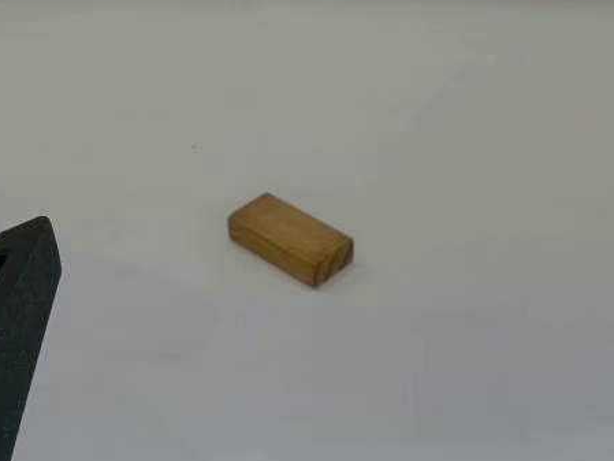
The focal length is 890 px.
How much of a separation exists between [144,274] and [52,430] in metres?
0.099

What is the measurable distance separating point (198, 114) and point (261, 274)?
0.162 m

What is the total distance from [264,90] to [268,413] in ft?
0.903

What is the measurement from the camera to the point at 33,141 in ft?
1.729

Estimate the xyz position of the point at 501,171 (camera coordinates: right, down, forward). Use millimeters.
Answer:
(108, -32, 493)

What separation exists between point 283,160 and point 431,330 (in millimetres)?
157

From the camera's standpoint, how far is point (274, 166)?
0.501 m

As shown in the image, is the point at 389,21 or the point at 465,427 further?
the point at 389,21

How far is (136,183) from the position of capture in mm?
488

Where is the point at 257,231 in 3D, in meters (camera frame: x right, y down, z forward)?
(-0.023, 0.001, 0.423)

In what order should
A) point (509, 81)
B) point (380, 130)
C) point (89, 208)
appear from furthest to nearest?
point (509, 81)
point (380, 130)
point (89, 208)

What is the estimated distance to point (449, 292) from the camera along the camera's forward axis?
0.411m

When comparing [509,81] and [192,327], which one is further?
[509,81]

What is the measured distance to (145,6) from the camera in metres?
0.685

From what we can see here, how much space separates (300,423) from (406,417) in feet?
0.140

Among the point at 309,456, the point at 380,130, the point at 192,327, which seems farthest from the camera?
the point at 380,130

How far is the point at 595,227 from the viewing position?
1.475 feet

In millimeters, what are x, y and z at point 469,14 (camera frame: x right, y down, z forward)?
(121, -160, 664)

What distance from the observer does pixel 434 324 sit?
1.287 ft

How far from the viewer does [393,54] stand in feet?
2.005

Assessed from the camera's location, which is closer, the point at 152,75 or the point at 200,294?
the point at 200,294

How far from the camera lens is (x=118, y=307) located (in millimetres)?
406

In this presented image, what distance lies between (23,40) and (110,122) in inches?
5.63
